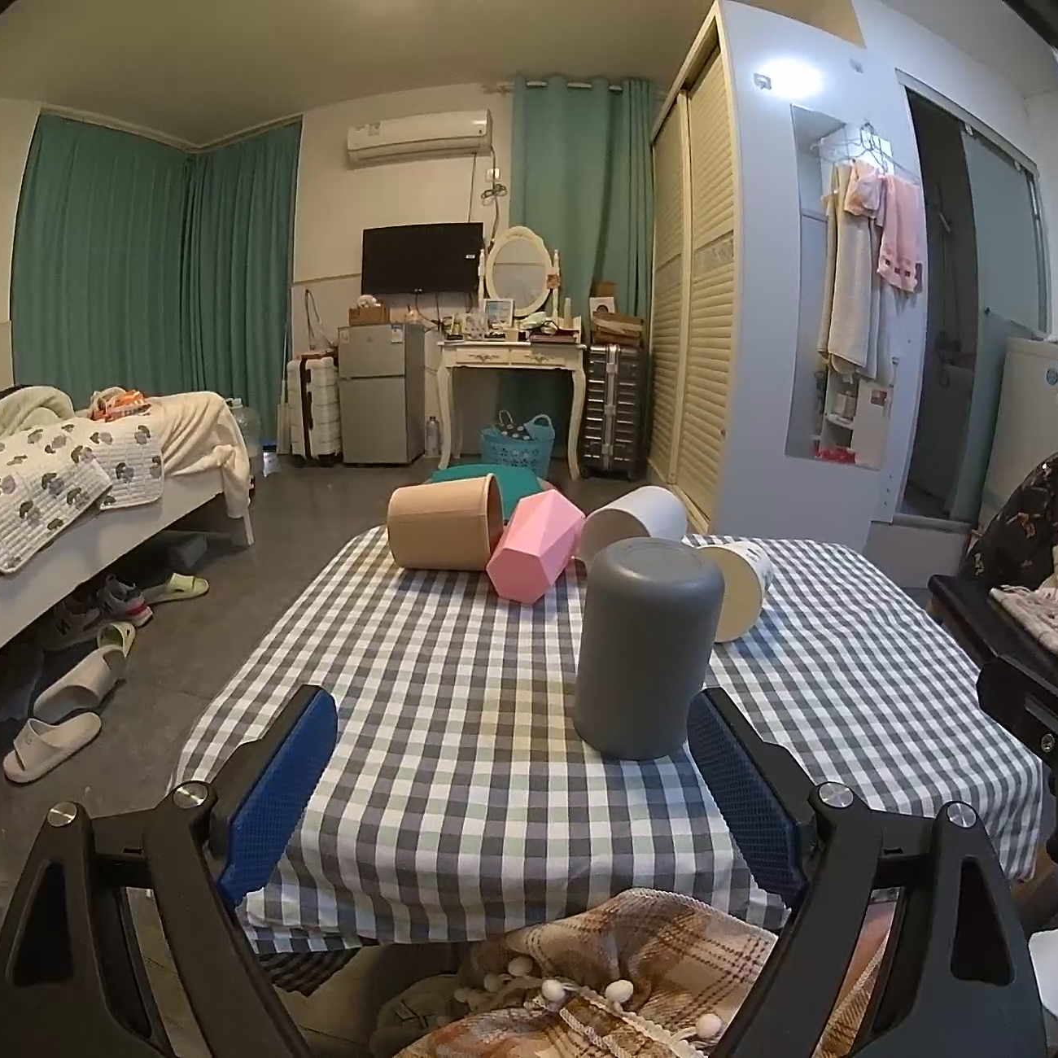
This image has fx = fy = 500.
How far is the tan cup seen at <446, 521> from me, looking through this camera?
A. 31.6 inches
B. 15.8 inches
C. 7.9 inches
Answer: B.
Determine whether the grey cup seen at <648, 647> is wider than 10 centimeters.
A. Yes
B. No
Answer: B.
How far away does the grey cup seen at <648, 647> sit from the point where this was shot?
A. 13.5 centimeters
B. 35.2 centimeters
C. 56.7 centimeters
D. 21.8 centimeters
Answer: D.
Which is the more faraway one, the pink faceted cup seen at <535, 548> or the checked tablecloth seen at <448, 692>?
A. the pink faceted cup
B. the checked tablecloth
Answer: A.
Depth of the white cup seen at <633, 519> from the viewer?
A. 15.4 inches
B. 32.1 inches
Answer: A.
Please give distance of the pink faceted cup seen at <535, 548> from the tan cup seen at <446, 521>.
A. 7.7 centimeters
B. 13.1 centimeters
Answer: A.
